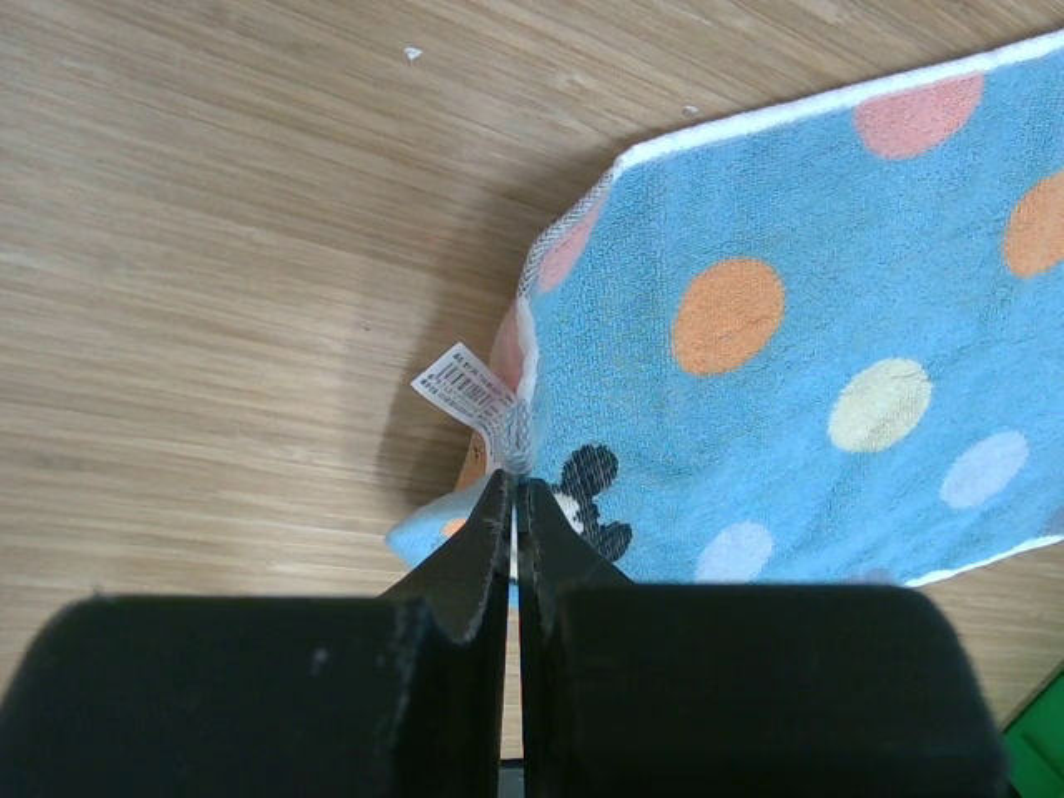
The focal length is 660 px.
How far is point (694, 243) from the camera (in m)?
0.210
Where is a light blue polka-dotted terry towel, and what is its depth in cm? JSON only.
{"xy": [782, 349], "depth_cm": 24.0}
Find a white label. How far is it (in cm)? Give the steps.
Location: (456, 383)
Edges: (458, 419), (500, 381)
Size in pixels = sqrt((500 - 458)^2 + (419 - 381)^2) = 57 px
Real size ≈ 2.0 cm
Distance = focal length * real size / size in pixels = 660 * 2.0 / 57 = 23.2 cm
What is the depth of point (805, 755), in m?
0.029
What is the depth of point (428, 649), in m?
0.038
